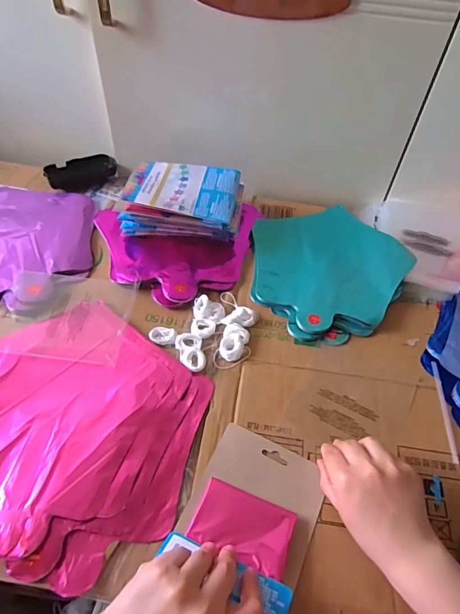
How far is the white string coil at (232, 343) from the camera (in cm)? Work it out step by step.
Edge pixels: (233, 323), (233, 362)
Real size ≈ 4.7 cm
Apparent size = 362 - 323 = 39 px
Focal length ≈ 410 px
Depth = focal length · real size / apparent size = 410 · 4.7 / 39 = 49.4 cm
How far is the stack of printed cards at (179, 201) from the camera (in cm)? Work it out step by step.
Edge pixels: (120, 195), (240, 203)
Real size ≈ 17.6 cm
Apparent size = √((240 - 120)² + (203 - 195)²) = 120 px
Depth = focal length · real size / apparent size = 410 · 17.6 / 120 = 60.1 cm
